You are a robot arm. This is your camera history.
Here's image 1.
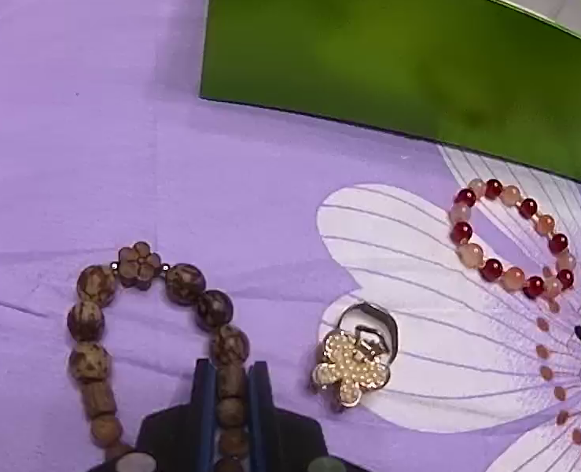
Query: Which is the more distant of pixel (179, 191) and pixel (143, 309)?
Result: pixel (179, 191)
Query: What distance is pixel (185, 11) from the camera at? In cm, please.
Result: 22cm
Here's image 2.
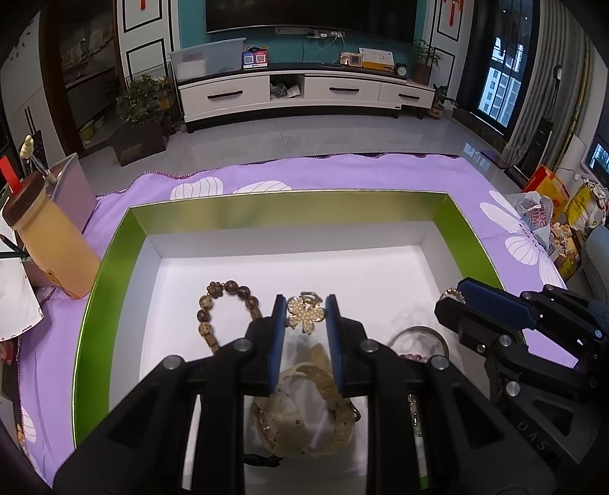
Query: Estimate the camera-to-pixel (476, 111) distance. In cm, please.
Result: 193cm
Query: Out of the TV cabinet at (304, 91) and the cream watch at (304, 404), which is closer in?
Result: the cream watch
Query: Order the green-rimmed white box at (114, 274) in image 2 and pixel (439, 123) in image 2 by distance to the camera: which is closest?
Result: the green-rimmed white box at (114, 274) in image 2
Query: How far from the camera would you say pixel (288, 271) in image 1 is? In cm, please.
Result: 15cm
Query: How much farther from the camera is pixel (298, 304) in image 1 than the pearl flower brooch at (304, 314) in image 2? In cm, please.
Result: 3cm
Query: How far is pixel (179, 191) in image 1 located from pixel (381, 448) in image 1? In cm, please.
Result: 10cm
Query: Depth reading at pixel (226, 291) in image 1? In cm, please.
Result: 14cm
